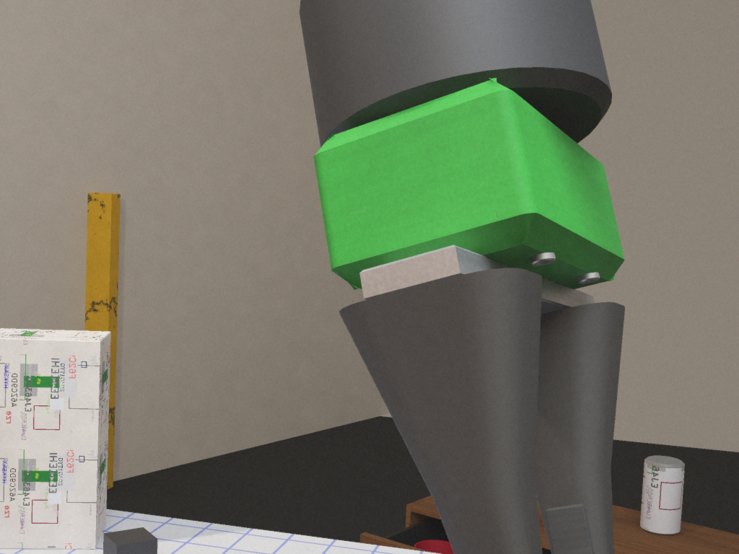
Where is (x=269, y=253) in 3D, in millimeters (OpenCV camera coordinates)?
(-461, -108, 4563)

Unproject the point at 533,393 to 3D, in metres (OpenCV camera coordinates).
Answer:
(0.031, 0.022, 0.187)

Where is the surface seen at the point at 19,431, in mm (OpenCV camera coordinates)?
(-295, 130, 832)

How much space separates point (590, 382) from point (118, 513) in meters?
0.80

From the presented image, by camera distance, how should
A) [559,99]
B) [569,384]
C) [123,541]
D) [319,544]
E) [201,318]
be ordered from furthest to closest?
[201,318] > [319,544] > [123,541] > [569,384] > [559,99]

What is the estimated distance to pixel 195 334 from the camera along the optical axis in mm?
4240

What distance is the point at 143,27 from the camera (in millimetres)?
3880

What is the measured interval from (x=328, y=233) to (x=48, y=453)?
0.70 meters

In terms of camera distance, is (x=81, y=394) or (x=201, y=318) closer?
(x=81, y=394)

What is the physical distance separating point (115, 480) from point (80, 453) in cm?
328.4

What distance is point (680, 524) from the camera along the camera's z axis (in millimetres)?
1721

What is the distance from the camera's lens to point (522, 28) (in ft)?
0.66

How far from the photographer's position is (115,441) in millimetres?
3941

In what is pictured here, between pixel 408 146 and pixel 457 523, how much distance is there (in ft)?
0.24

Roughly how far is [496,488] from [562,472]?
0.06 meters

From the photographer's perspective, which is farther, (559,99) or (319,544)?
(319,544)

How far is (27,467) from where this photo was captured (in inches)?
32.89

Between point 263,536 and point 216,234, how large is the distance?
11.344 ft

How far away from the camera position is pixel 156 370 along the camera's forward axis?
4083mm

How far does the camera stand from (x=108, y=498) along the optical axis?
3.73 metres

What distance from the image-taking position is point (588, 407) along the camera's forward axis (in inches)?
9.12

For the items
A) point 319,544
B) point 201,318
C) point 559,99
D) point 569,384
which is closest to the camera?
point 559,99

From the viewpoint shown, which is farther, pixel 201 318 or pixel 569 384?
pixel 201 318
